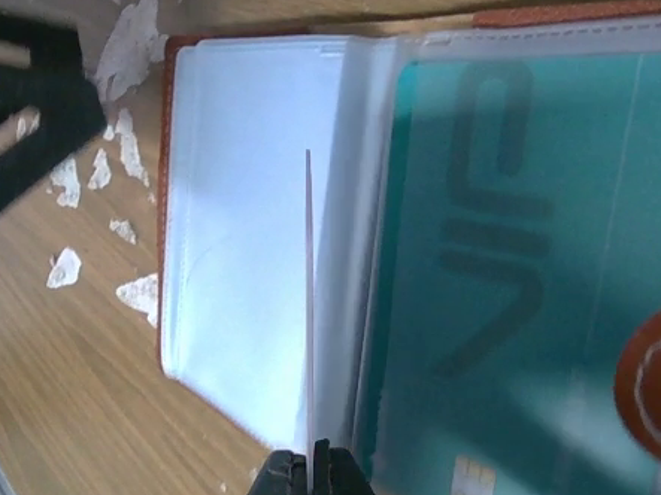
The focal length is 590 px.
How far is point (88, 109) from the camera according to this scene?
0.141m

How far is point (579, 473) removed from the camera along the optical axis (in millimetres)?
93

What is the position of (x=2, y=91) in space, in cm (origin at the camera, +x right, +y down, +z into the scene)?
(-7.3, -3.5, 12.8)

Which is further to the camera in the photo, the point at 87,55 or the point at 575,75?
the point at 87,55

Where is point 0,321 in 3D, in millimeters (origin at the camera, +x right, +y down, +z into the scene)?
(-177, 40, 302)

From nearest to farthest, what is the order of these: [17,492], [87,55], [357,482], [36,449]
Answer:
[357,482] < [87,55] < [36,449] < [17,492]

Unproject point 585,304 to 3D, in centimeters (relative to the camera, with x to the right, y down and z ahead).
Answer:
(3.9, 0.9, 9.0)

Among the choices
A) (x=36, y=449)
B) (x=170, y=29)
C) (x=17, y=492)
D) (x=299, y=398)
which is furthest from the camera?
(x=17, y=492)

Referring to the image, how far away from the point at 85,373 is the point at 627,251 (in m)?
0.214

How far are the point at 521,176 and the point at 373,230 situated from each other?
0.106ft

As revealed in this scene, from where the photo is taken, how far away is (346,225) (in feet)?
0.400

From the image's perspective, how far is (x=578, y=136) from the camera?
0.090 m

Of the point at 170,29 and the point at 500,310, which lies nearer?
the point at 500,310

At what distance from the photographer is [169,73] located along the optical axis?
172 millimetres

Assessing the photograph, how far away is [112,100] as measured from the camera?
20.6 centimetres

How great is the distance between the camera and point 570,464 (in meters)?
0.093

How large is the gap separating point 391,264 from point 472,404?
30 millimetres

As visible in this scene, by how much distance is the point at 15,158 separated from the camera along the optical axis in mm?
135

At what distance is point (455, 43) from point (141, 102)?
0.122 metres

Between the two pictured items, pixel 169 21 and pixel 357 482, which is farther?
pixel 169 21

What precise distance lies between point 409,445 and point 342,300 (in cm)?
3.2

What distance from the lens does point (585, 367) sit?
0.091 meters
